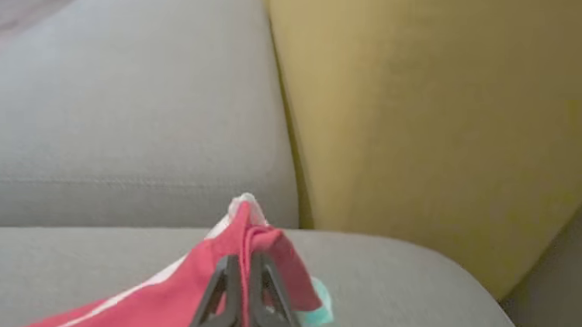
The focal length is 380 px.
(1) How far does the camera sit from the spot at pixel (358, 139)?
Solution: Somewhere near 0.434 metres.
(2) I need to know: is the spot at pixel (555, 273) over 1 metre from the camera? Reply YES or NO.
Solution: NO
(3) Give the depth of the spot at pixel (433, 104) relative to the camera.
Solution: About 0.386 metres.
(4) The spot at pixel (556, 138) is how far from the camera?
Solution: About 0.414 metres.
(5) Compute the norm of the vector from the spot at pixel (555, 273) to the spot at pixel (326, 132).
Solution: That's roughly 0.362 metres.
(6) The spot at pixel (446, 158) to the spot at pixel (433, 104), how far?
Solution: Roughly 0.063 metres in a straight line.
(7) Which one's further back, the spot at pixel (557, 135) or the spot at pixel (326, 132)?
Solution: The spot at pixel (326, 132) is further.
